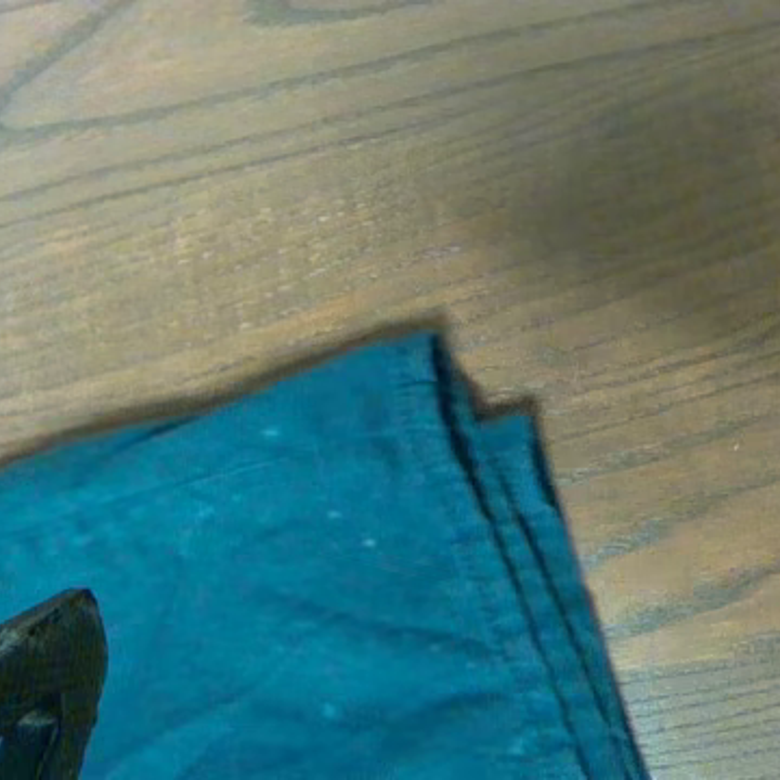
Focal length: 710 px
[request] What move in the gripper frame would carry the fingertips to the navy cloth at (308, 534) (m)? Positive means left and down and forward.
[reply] (+0.047, +0.075, +0.126)
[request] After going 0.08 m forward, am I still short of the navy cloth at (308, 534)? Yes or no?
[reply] yes
